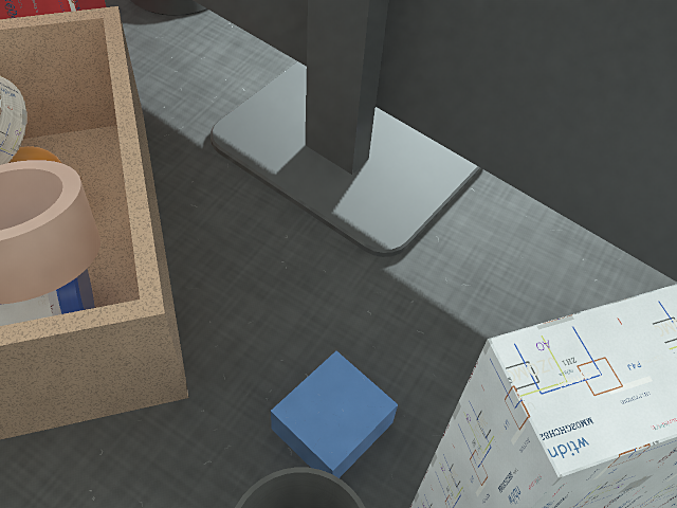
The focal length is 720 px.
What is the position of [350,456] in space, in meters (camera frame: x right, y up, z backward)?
(0.008, -0.135, -0.477)

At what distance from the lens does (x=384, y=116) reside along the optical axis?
2.250 feet

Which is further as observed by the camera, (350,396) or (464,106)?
(464,106)

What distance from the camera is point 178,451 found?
0.497 metres

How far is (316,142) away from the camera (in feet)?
2.112

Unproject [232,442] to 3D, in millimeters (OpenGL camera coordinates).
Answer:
(-75, -133, -502)

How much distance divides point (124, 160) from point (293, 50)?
0.206 meters

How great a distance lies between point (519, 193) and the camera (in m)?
0.652

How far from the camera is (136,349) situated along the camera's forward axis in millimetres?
447

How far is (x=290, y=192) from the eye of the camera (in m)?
0.625

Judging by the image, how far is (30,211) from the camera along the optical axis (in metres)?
0.521

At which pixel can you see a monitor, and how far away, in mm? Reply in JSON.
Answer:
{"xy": [526, 108], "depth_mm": 501}

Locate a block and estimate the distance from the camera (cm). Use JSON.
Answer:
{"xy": [333, 416], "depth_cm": 48.3}

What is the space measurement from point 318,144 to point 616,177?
263 mm

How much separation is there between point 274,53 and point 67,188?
33.8cm

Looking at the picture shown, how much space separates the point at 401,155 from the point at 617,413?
1.423ft

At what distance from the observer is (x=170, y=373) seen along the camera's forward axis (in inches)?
19.02

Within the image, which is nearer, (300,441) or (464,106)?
(300,441)

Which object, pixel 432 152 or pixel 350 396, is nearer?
pixel 350 396
